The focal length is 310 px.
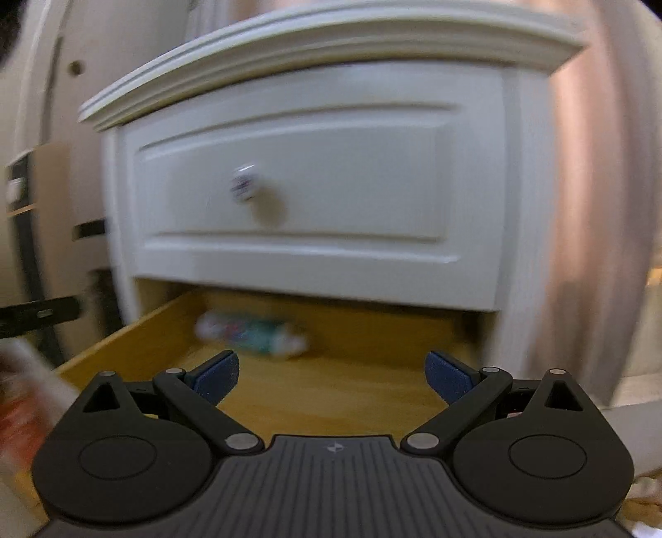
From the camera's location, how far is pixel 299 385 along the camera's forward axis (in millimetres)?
335

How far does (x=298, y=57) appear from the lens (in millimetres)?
185

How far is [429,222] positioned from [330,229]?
74mm

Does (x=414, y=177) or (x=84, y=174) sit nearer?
(x=414, y=177)

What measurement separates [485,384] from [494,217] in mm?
153

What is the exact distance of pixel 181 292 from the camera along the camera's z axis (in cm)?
40.7

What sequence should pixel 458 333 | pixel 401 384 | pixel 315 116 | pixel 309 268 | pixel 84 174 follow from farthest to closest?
pixel 84 174
pixel 401 384
pixel 458 333
pixel 309 268
pixel 315 116

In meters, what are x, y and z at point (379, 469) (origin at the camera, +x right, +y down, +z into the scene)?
(0.008, 0.034, 0.048)

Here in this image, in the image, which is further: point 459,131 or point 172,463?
point 459,131

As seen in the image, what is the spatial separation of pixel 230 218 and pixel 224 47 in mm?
150

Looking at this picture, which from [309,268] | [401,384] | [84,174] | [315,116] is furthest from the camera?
[84,174]

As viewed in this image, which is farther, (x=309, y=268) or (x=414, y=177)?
(x=309, y=268)

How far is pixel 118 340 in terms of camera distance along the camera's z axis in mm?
276

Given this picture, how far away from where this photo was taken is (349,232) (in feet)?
0.75

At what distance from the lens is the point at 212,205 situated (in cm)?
25.6

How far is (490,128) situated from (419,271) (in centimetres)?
11.9

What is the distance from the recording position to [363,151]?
206 millimetres

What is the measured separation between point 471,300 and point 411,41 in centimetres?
19.4

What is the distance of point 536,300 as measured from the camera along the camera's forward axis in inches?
7.78

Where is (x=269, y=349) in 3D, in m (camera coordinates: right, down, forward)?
(-0.078, 0.084, 0.365)

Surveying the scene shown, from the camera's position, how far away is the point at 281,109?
0.21m

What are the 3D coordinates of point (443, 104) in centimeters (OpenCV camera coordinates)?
(7.7, -12.4, 17.9)

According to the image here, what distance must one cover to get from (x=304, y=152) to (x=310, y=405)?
9.56 inches
